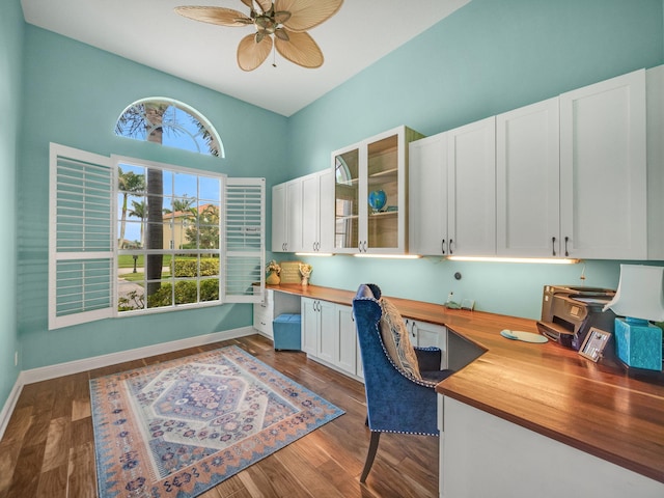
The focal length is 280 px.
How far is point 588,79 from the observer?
202 centimetres

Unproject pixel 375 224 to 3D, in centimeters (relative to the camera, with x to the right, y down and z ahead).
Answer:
(45, -25, 293)

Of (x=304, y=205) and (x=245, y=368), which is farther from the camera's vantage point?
(x=304, y=205)

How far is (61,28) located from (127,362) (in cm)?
376

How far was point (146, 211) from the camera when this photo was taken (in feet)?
12.1

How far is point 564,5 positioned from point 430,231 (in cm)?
194

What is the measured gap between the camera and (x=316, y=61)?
98.0 inches

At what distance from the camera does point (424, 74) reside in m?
2.99

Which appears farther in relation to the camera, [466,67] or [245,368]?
[245,368]

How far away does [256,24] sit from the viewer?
2012 millimetres

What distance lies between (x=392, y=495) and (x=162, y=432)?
171 cm

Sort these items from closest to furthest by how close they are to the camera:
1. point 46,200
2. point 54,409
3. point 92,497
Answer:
point 92,497 < point 54,409 < point 46,200

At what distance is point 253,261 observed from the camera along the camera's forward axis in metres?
4.42

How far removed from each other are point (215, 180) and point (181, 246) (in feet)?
3.59

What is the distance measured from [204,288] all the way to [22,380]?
6.54 ft

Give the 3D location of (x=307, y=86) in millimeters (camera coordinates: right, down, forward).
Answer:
(-348, -2320, 4020)

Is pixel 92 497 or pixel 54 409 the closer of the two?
pixel 92 497

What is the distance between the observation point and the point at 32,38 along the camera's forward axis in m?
2.91

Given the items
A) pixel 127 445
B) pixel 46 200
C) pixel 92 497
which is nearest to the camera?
pixel 92 497

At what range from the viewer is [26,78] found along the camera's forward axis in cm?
288

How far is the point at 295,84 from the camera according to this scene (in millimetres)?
3967

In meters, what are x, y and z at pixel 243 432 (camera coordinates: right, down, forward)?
(-0.67, 1.38, 2.12)

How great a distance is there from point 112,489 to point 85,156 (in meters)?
3.09
